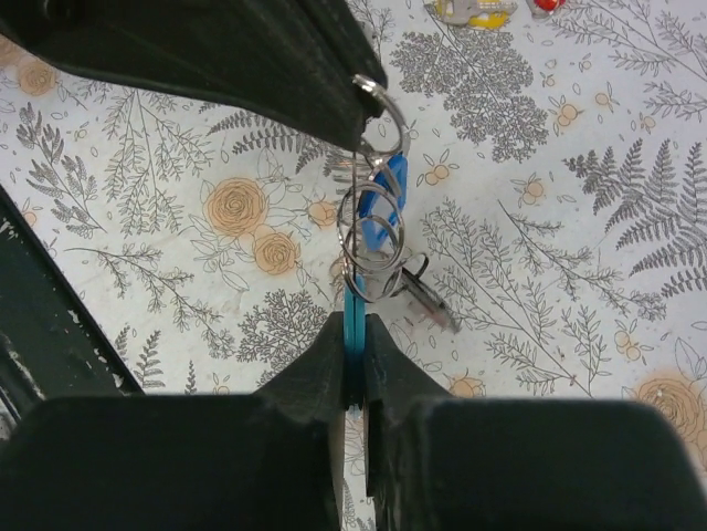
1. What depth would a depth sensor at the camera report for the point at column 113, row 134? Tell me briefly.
I'd estimate 291 millimeters.
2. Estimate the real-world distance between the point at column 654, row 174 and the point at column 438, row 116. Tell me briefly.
roughly 144 millimeters
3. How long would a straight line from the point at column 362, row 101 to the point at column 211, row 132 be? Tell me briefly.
Around 230 millimeters, point to point.
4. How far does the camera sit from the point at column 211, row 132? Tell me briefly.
Approximately 289 millimeters.
